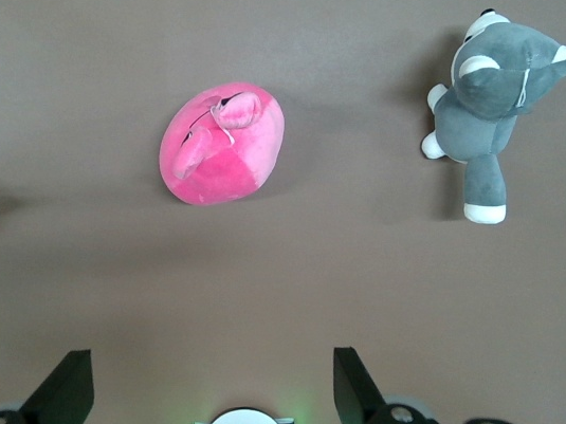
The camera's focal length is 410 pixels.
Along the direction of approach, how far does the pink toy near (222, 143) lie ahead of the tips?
About 13.3 in

